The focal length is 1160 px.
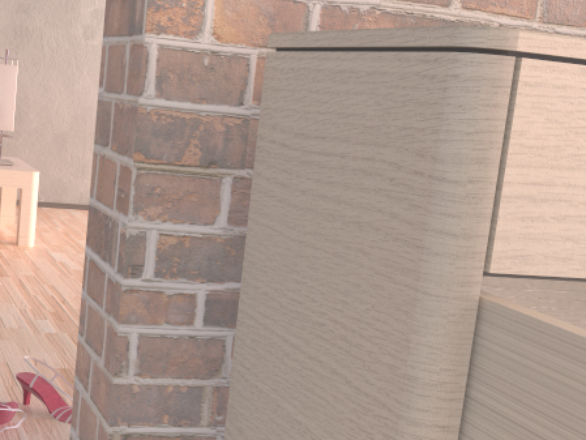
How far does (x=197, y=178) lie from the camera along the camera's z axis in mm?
1184

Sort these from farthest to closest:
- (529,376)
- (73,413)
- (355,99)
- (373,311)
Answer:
(73,413) → (355,99) → (373,311) → (529,376)

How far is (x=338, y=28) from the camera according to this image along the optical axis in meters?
1.22

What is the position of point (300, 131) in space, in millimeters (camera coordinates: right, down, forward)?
(6, -77, 1031)

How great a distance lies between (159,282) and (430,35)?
1.55 feet

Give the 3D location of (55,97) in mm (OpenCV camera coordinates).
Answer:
(-973, -503, 4734)

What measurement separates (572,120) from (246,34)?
0.47 meters

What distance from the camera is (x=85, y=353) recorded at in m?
1.32

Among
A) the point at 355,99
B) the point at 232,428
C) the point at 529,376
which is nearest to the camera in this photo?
the point at 529,376

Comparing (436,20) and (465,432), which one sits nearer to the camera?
(465,432)

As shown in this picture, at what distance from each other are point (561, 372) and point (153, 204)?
57 centimetres

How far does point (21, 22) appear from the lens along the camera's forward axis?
465 centimetres

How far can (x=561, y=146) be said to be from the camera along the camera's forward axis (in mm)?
797

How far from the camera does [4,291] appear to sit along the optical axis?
2.87 m

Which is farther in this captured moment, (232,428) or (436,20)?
(436,20)

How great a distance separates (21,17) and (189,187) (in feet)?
12.1

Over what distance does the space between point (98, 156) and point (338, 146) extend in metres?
0.44

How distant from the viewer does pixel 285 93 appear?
1.07 metres

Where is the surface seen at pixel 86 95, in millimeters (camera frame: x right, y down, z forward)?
(-851, -511, 4777)

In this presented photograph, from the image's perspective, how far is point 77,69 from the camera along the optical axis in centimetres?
475

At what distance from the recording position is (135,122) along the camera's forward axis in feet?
3.80

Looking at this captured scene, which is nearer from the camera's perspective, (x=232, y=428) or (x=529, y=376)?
(x=529, y=376)
